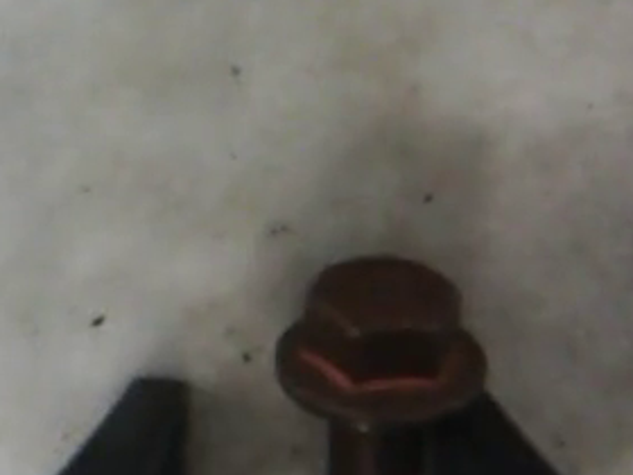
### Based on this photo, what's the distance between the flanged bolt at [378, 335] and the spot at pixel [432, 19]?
3.1 centimeters

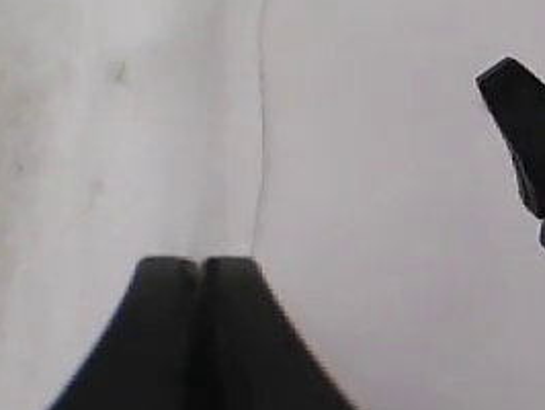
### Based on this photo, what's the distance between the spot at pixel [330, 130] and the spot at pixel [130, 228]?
26.6 centimeters

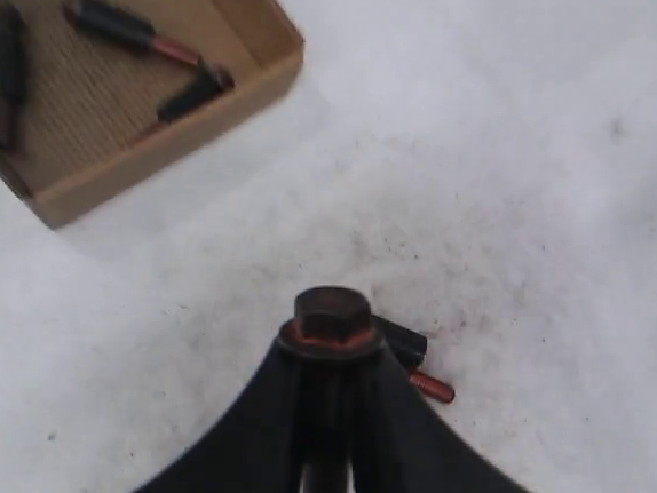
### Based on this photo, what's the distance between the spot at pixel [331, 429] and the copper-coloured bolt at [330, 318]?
2.3 centimeters

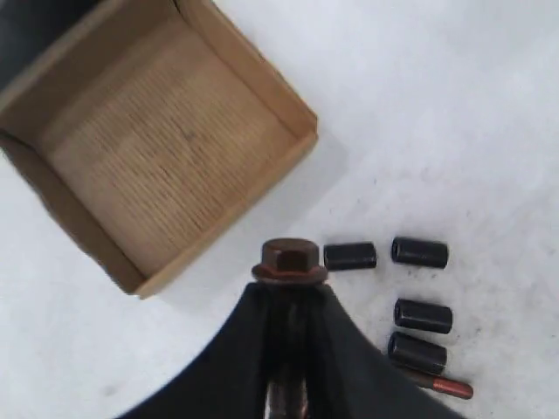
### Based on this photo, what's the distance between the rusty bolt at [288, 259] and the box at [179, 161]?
21.5 centimeters

